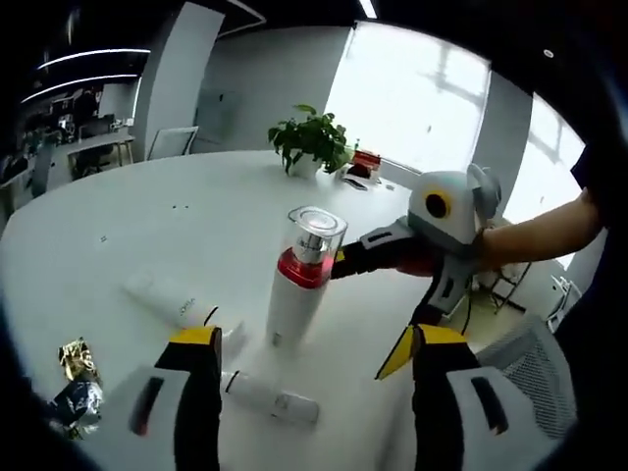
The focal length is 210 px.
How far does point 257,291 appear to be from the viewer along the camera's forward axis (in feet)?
0.936

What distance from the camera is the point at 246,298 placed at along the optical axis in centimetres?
26.8

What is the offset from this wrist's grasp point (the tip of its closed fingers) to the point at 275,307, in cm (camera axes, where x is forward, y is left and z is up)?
(5.1, 3.6, -1.5)

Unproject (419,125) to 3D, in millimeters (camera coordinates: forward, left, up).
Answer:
(1899, -1138, 1232)

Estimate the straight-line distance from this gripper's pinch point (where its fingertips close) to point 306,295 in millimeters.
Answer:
34

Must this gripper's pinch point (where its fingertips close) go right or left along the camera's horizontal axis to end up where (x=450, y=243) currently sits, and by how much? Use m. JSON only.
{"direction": "right", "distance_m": 0.122}

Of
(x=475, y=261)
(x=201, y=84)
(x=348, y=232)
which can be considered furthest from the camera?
(x=201, y=84)

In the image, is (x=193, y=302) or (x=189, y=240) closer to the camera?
(x=193, y=302)

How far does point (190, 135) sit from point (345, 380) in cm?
141.8

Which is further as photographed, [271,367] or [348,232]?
[348,232]

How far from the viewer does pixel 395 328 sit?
285 millimetres

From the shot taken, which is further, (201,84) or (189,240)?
(201,84)

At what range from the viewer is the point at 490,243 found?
17.6 cm

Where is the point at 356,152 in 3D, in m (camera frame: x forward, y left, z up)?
(1.533, -0.302, 0.648)

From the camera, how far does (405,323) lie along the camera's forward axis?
298mm

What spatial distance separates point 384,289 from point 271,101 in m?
2.824

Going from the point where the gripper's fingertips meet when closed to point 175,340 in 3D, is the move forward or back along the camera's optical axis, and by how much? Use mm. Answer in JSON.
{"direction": "back", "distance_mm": 52}

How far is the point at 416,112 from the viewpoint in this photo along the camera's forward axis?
1854 mm

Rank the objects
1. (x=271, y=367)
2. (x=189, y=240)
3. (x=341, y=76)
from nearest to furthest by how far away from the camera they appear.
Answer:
(x=271, y=367), (x=189, y=240), (x=341, y=76)

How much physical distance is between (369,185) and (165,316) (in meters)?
1.216

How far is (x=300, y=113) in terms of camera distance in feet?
7.472

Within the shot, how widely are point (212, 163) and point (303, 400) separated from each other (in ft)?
3.128

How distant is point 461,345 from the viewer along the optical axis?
2.79 inches

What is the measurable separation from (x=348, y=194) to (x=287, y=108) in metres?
2.094

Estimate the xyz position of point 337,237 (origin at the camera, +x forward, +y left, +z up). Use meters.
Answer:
(0.144, -0.013, -0.002)

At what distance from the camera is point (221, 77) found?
2.371 m

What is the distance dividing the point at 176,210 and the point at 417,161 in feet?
7.684
